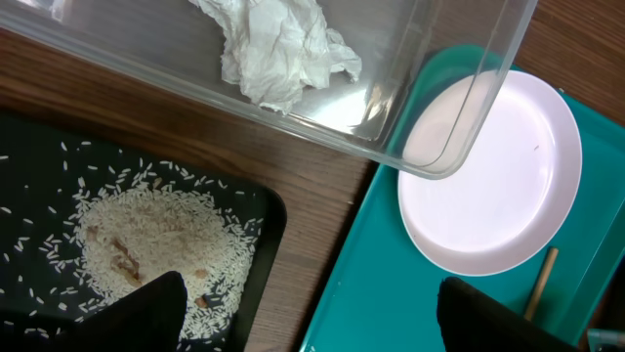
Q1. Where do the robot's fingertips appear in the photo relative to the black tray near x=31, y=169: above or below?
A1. Below

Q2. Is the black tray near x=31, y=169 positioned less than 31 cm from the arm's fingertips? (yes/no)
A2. Yes

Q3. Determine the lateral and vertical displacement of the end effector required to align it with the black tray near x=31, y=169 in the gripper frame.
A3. Left 20.2 cm and down 2.3 cm

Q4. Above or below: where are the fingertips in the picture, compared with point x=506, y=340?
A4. Above

